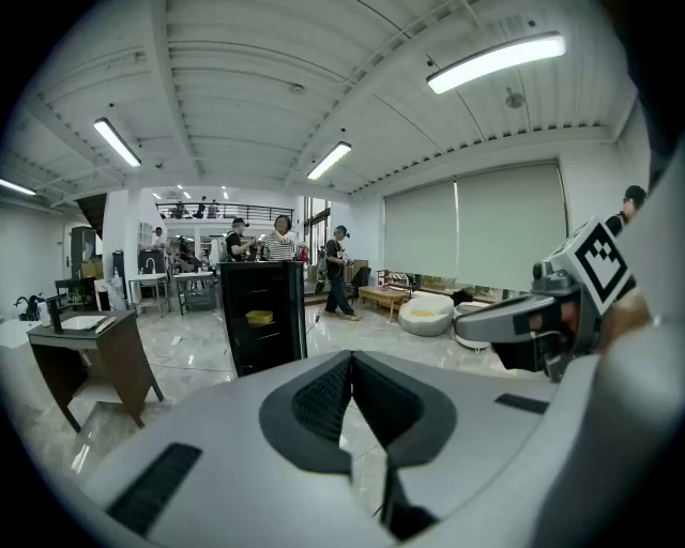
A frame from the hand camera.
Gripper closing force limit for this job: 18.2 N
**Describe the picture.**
A wide fisheye view over a gripper's jaws shows a bright white room with people standing around a dark open cabinet, furniture scattered about and large blinds over the windows.

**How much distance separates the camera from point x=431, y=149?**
approximately 7.0 ft

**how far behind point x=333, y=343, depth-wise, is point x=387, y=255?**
approximately 5.9 ft

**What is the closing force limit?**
The gripper's closing force limit is 18.2 N.

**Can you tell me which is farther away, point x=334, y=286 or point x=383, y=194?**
point x=383, y=194

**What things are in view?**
In view are a gripper, a dark open cabinet, a sink stand, several people, a wooden bench, a rounded pale seat, window blinds and ceiling lights.

